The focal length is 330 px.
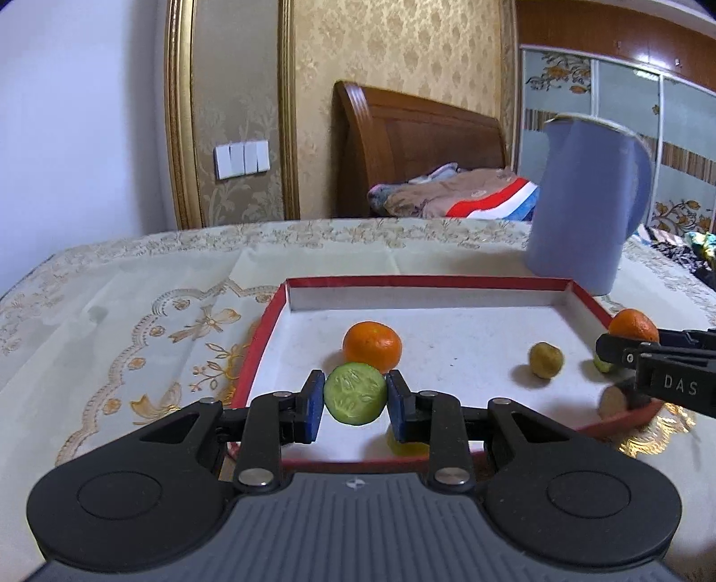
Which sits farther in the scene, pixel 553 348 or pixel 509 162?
pixel 509 162

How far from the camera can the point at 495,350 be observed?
0.272m

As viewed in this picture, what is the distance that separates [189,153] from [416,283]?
2.324ft

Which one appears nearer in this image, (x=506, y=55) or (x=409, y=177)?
(x=409, y=177)

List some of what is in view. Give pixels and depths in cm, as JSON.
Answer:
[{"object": "blue kettle", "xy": [586, 202], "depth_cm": 33.6}, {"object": "shallow red-rimmed white tray", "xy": [278, 309], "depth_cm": 28.7}, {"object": "cream embroidered cloth", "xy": [134, 323], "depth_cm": 30.3}, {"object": "small yellow-green fruit", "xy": [546, 359], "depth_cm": 22.7}]

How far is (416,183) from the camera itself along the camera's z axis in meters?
1.262

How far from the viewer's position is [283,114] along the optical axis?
0.892 m

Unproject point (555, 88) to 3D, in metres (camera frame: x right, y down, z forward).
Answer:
(2.097, -2.193, 2.533)

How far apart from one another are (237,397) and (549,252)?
0.409 metres

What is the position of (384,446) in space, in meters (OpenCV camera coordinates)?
(0.018, 0.093, 0.194)

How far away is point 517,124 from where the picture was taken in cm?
281.1

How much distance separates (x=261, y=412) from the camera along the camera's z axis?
8.8cm

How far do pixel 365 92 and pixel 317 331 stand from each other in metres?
1.152

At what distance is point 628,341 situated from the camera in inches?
6.04

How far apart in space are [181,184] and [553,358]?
84.6cm

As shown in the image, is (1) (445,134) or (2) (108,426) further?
(1) (445,134)

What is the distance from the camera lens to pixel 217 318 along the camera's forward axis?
0.307 m

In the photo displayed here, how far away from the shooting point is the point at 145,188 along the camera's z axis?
2.418ft
